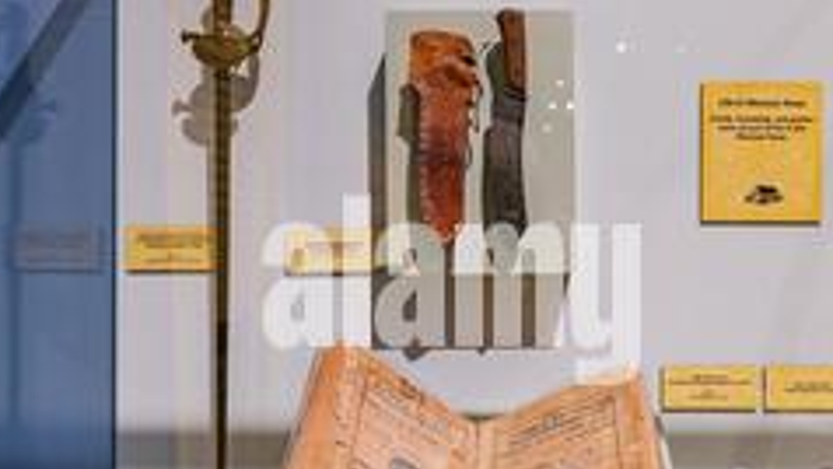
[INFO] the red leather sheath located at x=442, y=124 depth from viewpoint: 1.513 m
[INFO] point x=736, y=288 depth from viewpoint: 1.588 m
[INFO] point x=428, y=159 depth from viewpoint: 1.516 m
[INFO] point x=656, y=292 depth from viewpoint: 1.565 m
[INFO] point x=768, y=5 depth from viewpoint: 1.583 m
